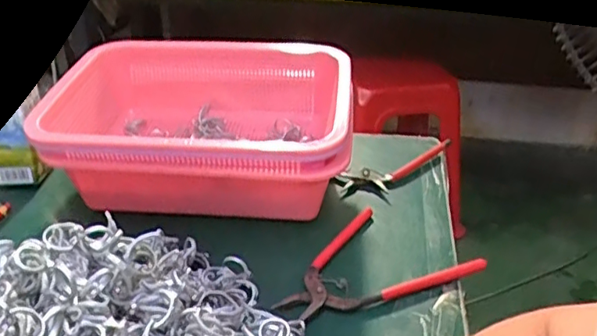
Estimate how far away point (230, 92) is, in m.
0.50
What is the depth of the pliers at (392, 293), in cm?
47.0
